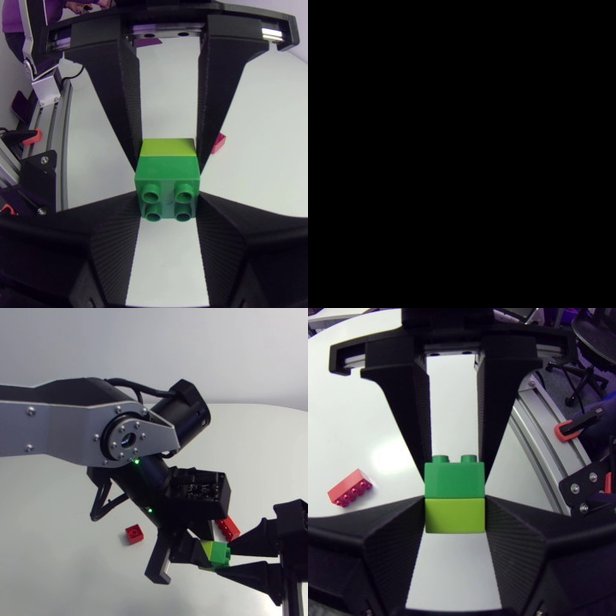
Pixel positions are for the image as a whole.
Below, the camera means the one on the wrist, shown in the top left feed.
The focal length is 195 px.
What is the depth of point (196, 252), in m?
0.21
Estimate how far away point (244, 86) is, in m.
0.46
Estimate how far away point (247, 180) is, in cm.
27.9
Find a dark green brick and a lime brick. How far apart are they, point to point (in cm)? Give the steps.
Dark green brick: at (168, 187), depth ≈ 9.2 cm
Lime brick: at (168, 150), depth ≈ 11.0 cm
Gap across the image ≈ 1.8 cm
Depth gap = 11.0 − 9.2 = 1.8 cm
Total distance = √(gap across the image² + depth gap²) = √(1.8² + 1.8²) = 2.5 cm
